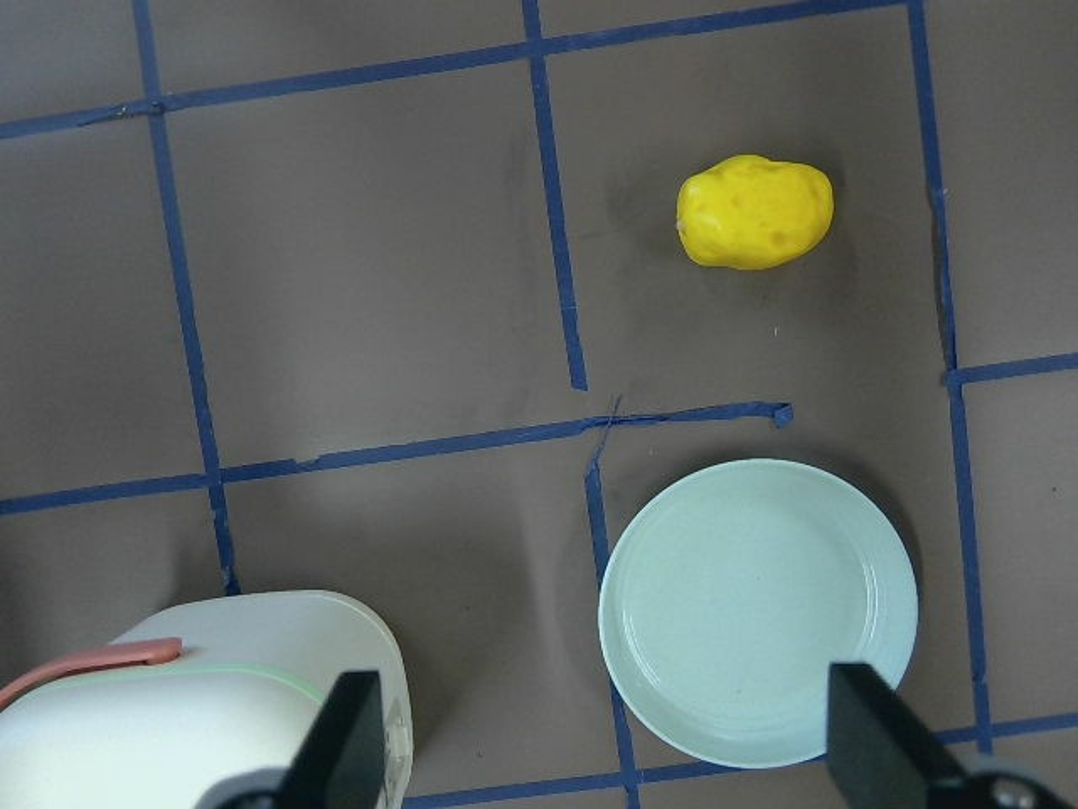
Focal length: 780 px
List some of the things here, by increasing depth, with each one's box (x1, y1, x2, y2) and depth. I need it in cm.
- yellow bell pepper: [677, 155, 834, 270]; 44.6 cm
- light green plate: [600, 458, 918, 767]; 50.4 cm

